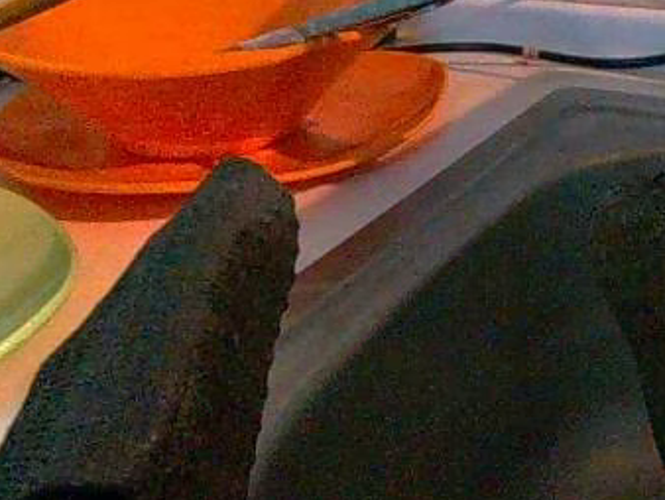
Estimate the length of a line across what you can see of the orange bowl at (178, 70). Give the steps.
True size: about 12.1 cm
Endpoints: (13, 73), (345, 67)
Apparent size = sqrt((345 - 13)^2 + (73 - 67)^2) = 332 px
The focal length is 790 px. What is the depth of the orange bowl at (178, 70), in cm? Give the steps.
Distance from the camera = focal length * true size / apparent size = 790 * 12.1 / 332 = 28.8 cm
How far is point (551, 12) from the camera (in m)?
0.47
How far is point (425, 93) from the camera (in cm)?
37.5
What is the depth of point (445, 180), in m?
0.32
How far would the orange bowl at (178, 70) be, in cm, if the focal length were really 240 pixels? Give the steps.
Distance from the camera = focal length * true size / apparent size = 240 * 12.1 / 332 = 8.7 cm
